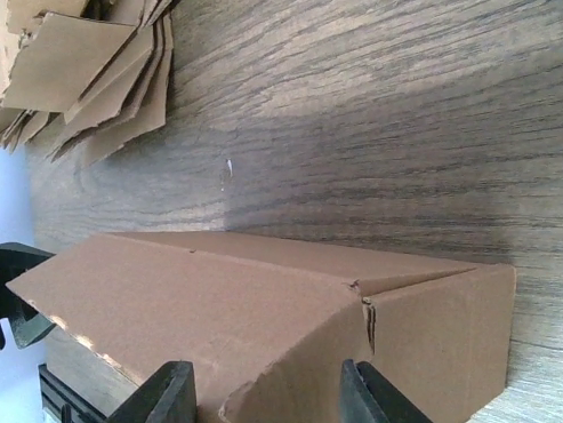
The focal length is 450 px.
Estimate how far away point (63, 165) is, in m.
0.544
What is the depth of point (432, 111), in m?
0.187
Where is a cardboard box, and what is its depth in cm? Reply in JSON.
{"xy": [266, 312], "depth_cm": 11.4}
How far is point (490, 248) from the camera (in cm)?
17.4
